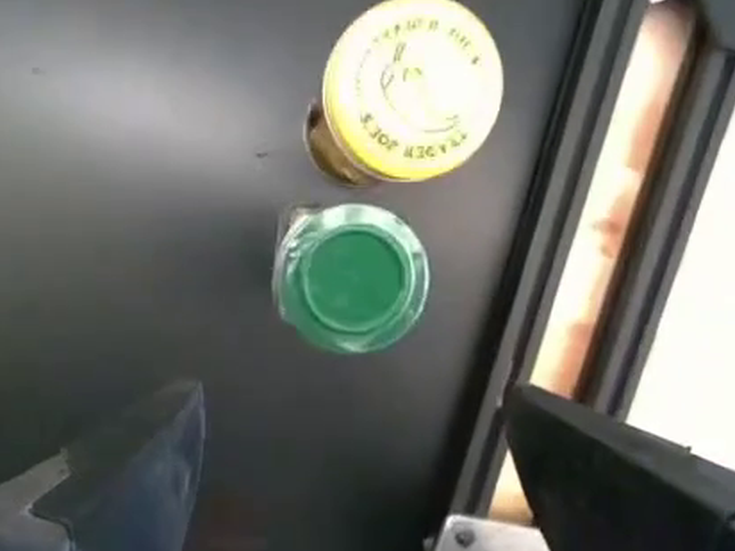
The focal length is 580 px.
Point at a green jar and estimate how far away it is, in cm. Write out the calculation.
Position in the image: (348, 280)
Opposite edges: (350, 204), (350, 353)
Apparent size = 353 − 204 = 149 px
Physical size ≈ 4.5 cm
Depth = focal length × physical size ÷ apparent size = 580 × 4.5 ÷ 149 = 17.5 cm
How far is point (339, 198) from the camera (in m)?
0.28
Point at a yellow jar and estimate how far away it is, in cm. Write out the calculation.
Position in the image: (409, 90)
Opposite edges: (323, 87), (502, 87)
Apparent size = 502 − 323 = 179 px
Physical size ≈ 5.2 cm
Depth = focal length × physical size ÷ apparent size = 580 × 5.2 ÷ 179 = 16.8 cm
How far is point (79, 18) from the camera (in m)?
0.26
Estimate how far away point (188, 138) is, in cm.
27.3
